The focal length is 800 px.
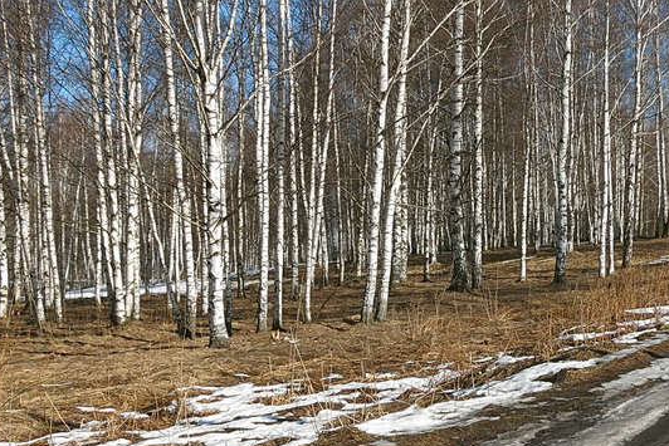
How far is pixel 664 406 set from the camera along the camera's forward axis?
699 cm

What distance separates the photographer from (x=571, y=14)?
18401 millimetres

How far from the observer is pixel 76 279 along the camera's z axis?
55798 millimetres

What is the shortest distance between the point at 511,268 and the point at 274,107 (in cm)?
919

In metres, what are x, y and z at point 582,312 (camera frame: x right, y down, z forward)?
(4.19, 1.50, 12.88)

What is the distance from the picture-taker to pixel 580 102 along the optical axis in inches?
1073

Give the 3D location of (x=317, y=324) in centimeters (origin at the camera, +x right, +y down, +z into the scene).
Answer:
(-25, 193, 1519)

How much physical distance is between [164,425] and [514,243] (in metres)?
35.9

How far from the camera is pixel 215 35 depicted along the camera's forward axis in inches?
522

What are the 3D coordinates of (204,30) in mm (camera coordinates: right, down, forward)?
(-1794, -2777, 12311)

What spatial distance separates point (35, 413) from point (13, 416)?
0.21 m

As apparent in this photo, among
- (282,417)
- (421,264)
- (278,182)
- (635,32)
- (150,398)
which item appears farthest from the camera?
(421,264)

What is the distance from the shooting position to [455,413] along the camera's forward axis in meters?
7.54

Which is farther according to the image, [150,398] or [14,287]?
[14,287]

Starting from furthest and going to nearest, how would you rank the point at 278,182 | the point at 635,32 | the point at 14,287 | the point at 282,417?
1. the point at 14,287
2. the point at 635,32
3. the point at 278,182
4. the point at 282,417

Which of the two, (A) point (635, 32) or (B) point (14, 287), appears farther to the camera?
(B) point (14, 287)

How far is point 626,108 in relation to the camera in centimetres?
3307

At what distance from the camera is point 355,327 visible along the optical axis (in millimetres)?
14277

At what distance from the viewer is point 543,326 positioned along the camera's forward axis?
39.8ft

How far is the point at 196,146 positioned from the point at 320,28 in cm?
1482

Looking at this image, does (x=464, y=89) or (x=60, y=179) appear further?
(x=60, y=179)

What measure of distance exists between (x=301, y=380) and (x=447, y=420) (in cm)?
238

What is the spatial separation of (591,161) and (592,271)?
14.0 m
